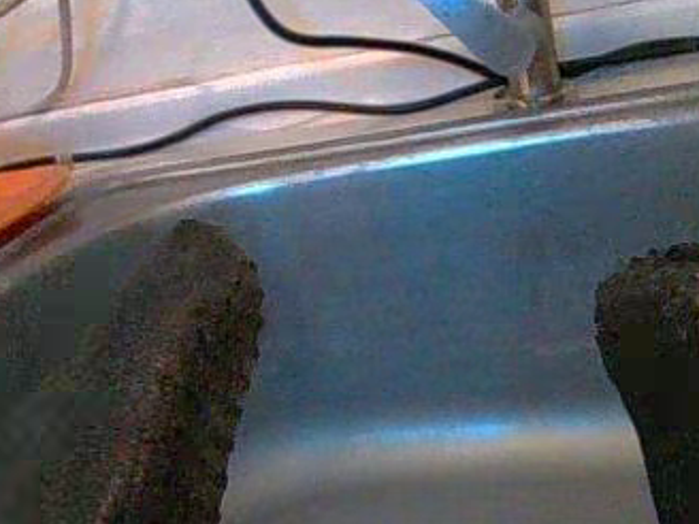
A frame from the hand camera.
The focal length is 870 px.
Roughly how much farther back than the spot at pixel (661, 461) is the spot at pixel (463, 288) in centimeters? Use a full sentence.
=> Compared with the spot at pixel (661, 461), the spot at pixel (463, 288) is farther from the lens by 33.6 centimeters.
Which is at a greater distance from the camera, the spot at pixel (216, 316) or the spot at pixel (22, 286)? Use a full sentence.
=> Out of the spot at pixel (216, 316) and the spot at pixel (22, 286), the one further from the camera is the spot at pixel (22, 286).
